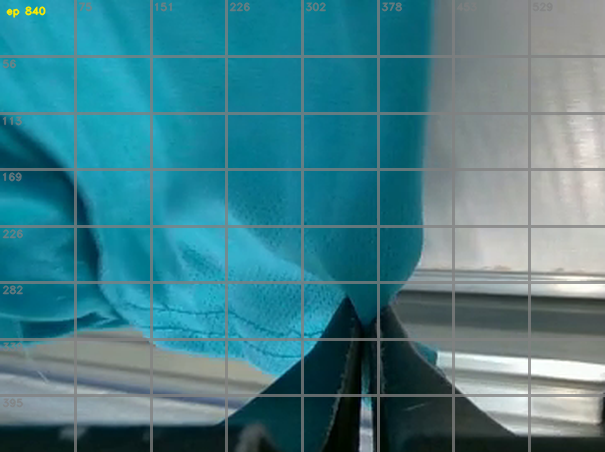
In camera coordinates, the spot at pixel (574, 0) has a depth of 0.110 m.
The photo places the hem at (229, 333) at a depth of 0.198 m.
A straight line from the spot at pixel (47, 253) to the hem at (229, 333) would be 0.064 m long.
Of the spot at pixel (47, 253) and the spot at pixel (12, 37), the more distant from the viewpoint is the spot at pixel (47, 253).
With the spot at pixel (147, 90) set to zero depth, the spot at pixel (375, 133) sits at -0.023 m.
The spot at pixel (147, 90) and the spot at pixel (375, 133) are 0.058 m apart.
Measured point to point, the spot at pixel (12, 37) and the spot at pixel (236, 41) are 0.062 m apart.
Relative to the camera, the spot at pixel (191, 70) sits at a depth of 0.150 m.
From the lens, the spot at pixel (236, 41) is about 0.141 m away.
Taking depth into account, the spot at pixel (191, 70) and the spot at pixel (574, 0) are 0.084 m apart.
